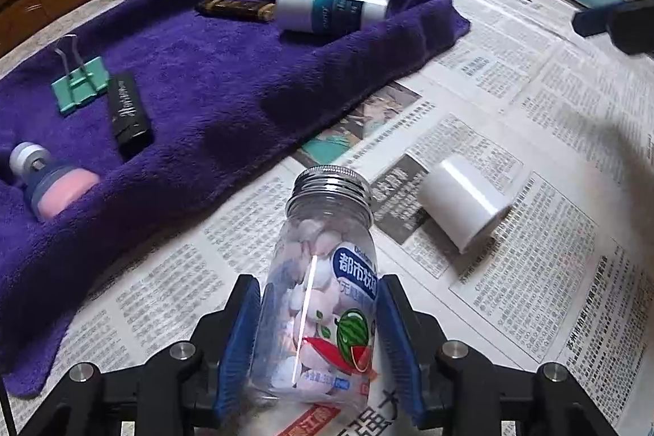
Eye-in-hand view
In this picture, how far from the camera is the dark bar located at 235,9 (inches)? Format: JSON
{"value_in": 9.8}
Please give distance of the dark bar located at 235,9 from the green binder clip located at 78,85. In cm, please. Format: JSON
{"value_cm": 13.7}
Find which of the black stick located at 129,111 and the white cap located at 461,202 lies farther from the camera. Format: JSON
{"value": "black stick"}
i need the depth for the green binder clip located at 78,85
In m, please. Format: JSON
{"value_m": 0.194}
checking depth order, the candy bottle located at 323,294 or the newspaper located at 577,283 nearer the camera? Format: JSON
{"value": "candy bottle"}
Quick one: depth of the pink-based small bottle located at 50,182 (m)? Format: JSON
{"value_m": 0.132}
